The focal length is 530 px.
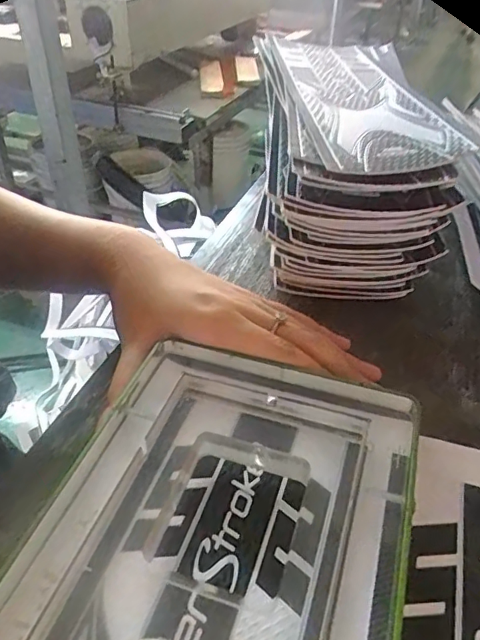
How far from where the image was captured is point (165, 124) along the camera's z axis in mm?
1701

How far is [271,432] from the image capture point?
25.3cm

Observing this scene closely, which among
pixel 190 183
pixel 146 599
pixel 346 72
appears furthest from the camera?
pixel 190 183

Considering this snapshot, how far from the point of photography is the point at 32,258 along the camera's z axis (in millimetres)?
377

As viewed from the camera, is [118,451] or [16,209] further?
[16,209]

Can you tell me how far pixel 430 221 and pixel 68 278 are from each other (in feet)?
0.756

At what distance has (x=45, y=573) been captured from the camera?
0.641 feet

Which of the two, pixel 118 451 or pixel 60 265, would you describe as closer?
pixel 118 451

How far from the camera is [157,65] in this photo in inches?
73.13

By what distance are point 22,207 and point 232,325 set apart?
0.640ft

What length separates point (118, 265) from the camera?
30.9 cm

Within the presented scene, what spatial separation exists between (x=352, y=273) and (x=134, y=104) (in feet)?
5.122

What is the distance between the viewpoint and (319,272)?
339mm

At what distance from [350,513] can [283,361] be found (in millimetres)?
80

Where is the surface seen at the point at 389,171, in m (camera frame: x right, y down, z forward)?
(0.080, -0.079, 0.281)

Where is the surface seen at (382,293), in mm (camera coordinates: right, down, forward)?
(92, -17, 342)

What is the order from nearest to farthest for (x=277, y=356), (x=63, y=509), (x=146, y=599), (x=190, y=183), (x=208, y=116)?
(x=146, y=599)
(x=63, y=509)
(x=277, y=356)
(x=208, y=116)
(x=190, y=183)

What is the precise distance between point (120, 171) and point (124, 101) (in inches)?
19.04

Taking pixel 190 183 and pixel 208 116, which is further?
pixel 190 183

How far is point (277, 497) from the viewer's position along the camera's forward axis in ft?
0.763

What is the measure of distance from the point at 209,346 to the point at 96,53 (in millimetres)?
1706

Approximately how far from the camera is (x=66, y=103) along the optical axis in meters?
1.031

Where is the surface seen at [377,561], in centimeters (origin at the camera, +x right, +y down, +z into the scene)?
(5.2, 9.1, 20.0)
